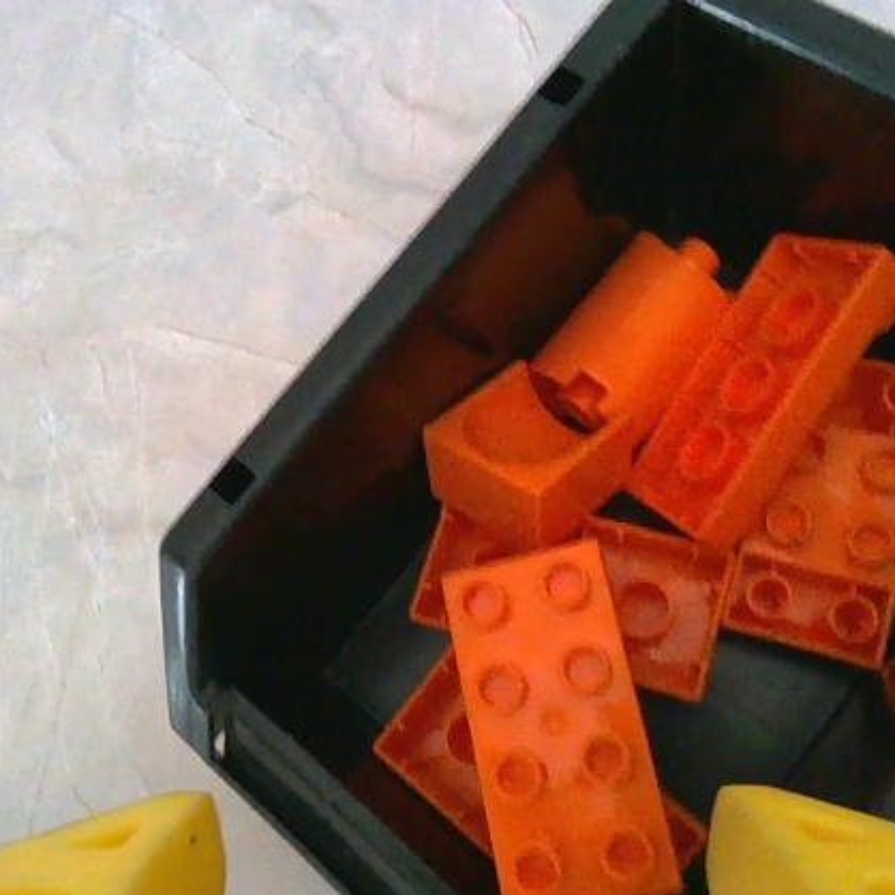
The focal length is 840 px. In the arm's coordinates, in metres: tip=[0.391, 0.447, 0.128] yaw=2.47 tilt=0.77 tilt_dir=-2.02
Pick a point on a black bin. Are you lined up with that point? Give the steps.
Black bin: pixel (407, 300)
Spot straight below the gripper: (532, 808)
Offset right in the picture ≈ -0.014 m
Offset up in the picture ≈ 0.083 m
Picture right, in the arm's axes = (cos(yaw), sin(yaw)) = (cos(2.47), sin(2.47)) = (-0.783, 0.622)
Picture up, in the arm's axes = (-sin(yaw), cos(yaw)) = (-0.622, -0.783)
Move = offset right * picture right + offset up * picture up = -0.014 * (-0.783, 0.622) + 0.083 * (-0.622, -0.783) = (-0.041, -0.074) m
Goal = tip + move = (0.391, 0.447) + (-0.041, -0.074) = (0.350, 0.373) m
Distance to move = sqrt((-0.041)^2 + (-0.074)^2) = 0.085 m
Lined up (within 0.02 m)? 0.085 >= 0.02, so no
